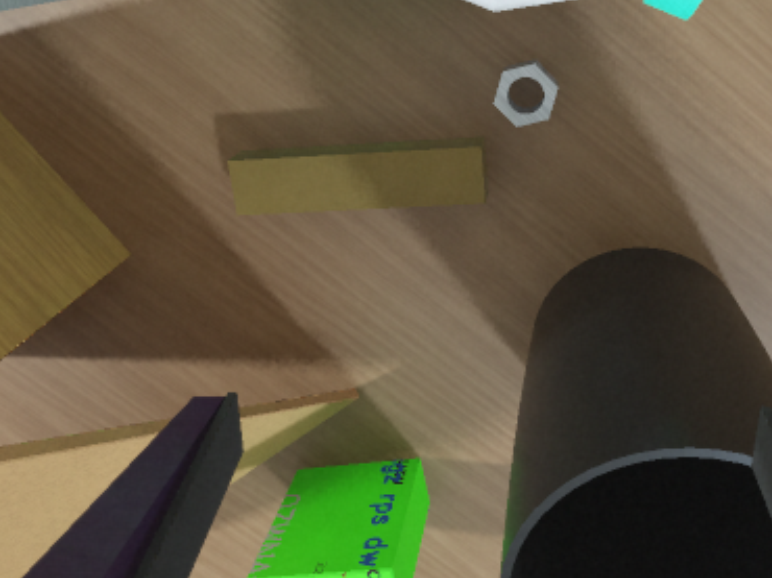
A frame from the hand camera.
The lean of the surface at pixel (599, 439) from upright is 0 deg.
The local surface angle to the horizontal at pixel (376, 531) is 90 deg.
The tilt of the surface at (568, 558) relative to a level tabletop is 89 deg.
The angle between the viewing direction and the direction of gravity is 26 deg.
